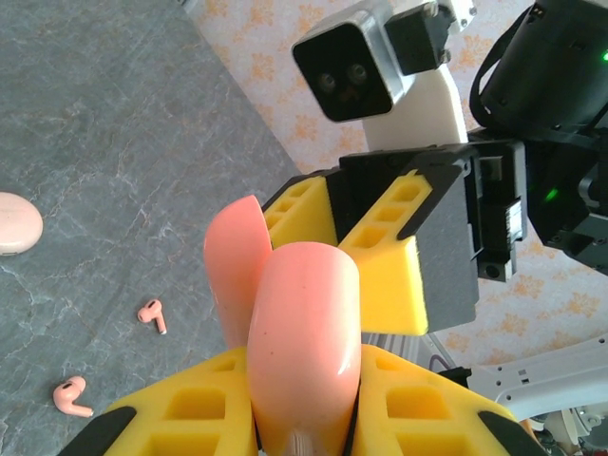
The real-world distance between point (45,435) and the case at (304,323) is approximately 28 centimeters.
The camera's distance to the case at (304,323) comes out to 6 centimeters.
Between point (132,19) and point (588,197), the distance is 59 centimeters.
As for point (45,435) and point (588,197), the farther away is point (45,435).
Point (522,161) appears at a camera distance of 15 centimeters.
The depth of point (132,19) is 53 centimeters.
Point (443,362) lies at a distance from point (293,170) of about 51 centimeters.
